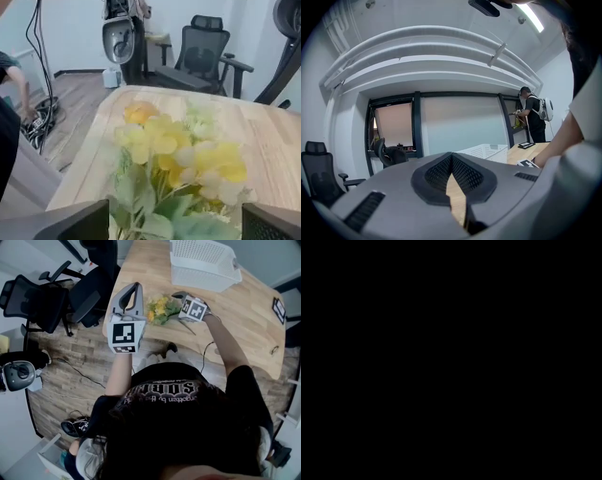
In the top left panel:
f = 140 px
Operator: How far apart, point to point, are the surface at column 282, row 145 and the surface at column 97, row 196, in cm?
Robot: Approximately 33.8 cm
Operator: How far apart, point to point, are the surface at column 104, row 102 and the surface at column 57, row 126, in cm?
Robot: Approximately 147.2 cm
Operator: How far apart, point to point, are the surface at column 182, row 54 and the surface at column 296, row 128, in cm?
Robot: Approximately 147.3 cm
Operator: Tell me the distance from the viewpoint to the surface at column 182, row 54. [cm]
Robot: Approximately 151.8 cm
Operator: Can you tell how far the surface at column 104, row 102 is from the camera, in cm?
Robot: Approximately 35.1 cm
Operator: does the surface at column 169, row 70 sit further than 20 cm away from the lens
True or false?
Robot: True
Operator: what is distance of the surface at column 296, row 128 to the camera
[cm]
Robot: Approximately 25.1 cm
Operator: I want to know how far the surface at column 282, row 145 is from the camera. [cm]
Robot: Approximately 21.5 cm
